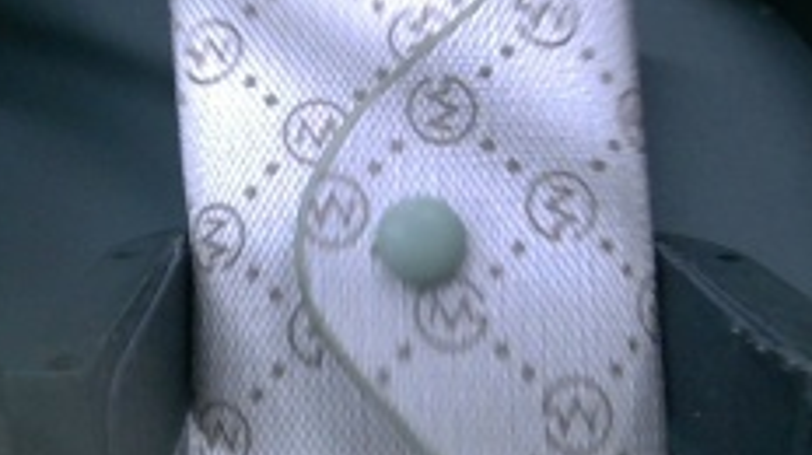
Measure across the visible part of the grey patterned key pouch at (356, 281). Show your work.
Physical span ≈ 5.3 cm
Opposite edges: (196, 285), (651, 275)
Apparent span = √((651 − 196)² + (285 − 275)²) = 455 px
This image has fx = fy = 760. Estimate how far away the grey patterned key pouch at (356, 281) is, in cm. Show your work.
Depth = focal length × physical span ÷ apparent span = 760 × 5.3 ÷ 455 = 8.9 cm
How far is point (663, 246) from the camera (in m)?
0.09
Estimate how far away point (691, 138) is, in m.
0.12
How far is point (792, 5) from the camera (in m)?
0.11
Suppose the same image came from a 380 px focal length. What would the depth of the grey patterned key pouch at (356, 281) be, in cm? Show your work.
Depth = focal length × physical span ÷ apparent span = 380 × 5.3 ÷ 455 = 4.4 cm
